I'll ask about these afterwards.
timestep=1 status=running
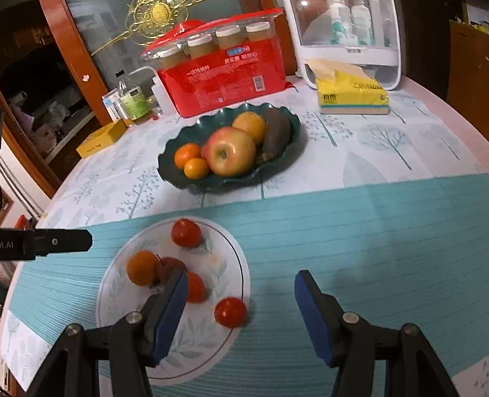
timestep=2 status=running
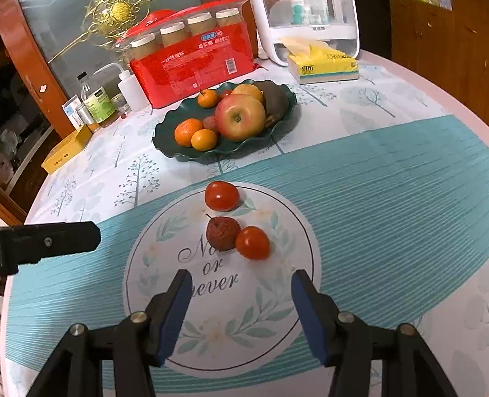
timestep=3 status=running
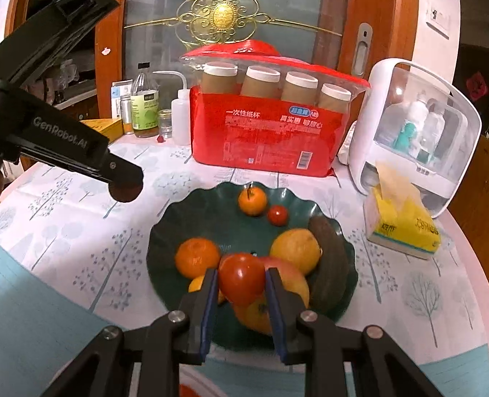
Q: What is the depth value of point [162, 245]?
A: 9.1 inches.
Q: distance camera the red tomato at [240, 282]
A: 4.4 inches.
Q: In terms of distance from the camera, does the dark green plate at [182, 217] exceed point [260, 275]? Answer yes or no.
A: Yes.
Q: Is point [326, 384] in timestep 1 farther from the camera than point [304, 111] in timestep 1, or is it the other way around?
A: Point [304, 111] in timestep 1.
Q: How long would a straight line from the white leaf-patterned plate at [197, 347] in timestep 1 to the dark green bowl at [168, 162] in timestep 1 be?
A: 11.3 inches.
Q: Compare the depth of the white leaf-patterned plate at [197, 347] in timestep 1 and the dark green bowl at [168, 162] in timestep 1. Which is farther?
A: The dark green bowl.
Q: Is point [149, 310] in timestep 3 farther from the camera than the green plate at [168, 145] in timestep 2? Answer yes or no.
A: No.
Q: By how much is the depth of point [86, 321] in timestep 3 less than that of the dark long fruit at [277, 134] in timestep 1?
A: 5.4 inches.
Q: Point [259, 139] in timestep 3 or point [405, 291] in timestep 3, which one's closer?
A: Point [405, 291] in timestep 3.
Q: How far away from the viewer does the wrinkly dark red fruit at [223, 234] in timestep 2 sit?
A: 7.5 inches.
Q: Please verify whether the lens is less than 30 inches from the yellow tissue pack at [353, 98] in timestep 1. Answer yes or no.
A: Yes.
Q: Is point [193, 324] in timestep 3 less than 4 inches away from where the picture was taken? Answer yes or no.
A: Yes.
